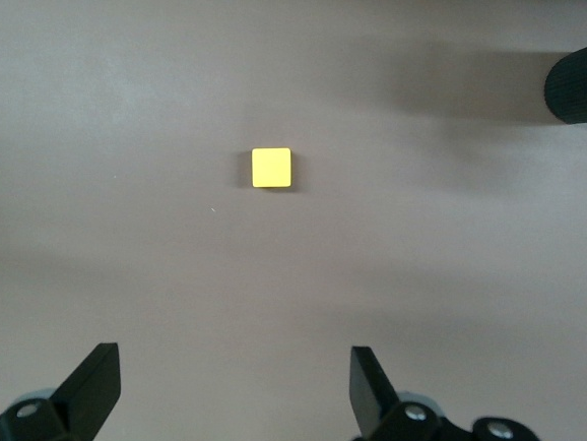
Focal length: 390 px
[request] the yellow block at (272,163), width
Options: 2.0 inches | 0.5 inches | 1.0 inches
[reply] 2.0 inches
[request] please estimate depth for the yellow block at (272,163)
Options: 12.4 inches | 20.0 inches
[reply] 20.0 inches
